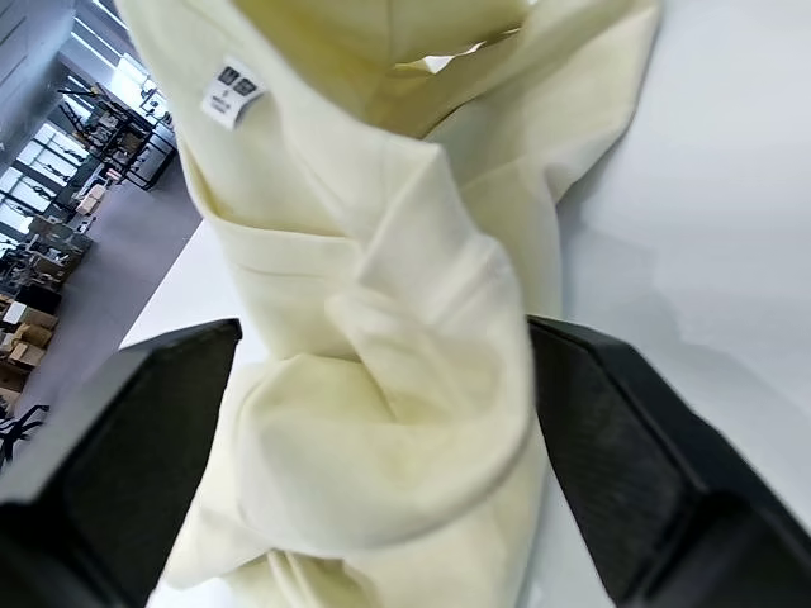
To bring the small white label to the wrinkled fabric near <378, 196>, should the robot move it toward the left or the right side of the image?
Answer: Right
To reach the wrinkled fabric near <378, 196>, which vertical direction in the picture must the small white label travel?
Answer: Down
